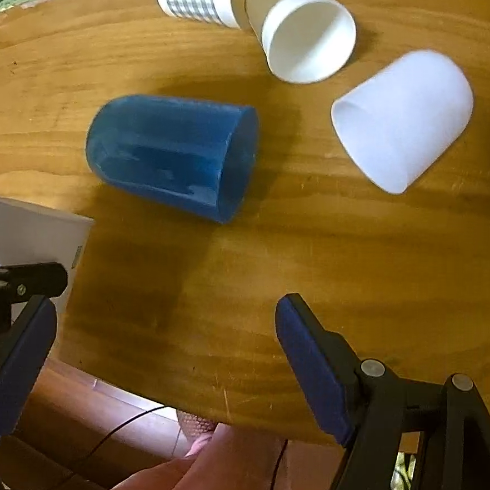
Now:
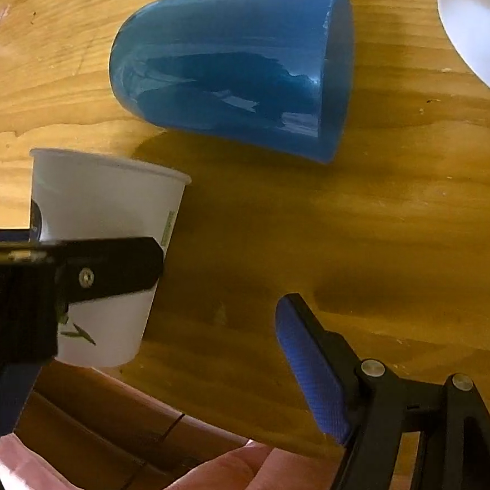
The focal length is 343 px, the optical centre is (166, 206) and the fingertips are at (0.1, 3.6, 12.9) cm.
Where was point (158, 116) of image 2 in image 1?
[116, 180]
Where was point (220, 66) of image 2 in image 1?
[161, 155]
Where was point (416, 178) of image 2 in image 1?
[291, 234]
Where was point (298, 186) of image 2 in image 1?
[207, 235]
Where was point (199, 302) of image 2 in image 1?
[139, 312]
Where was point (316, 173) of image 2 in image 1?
[220, 227]
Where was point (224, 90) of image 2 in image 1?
[162, 170]
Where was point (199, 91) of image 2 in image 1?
[146, 169]
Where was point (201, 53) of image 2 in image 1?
[149, 145]
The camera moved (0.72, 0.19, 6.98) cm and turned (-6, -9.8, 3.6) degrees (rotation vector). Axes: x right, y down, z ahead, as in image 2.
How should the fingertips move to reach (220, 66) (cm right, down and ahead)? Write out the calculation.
In image 1: (161, 155)
Lens distortion: too large to triangulate
Depth ≈ 11.1 cm
Right of the camera ≈ 1.9 cm
Down from the camera ≈ -4.9 cm
Offset = (right, down, depth) - fingertips = (1.9, -4.9, 11.1) - (0.1, 3.6, 12.9) = (1.8, -8.5, -1.8) cm
If I closed now, would that point be between the fingertips? no
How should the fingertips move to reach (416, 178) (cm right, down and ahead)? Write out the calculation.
In image 1: (291, 234)
Lens distortion: too large to triangulate
Depth ≈ 11.3 cm
Right of the camera ≈ 10.2 cm
Down from the camera ≈ -1.2 cm
Offset = (right, down, depth) - fingertips = (10.2, -1.2, 11.3) - (0.1, 3.6, 12.9) = (10.1, -4.8, -1.6) cm
If I closed now, would that point be between the fingertips? no
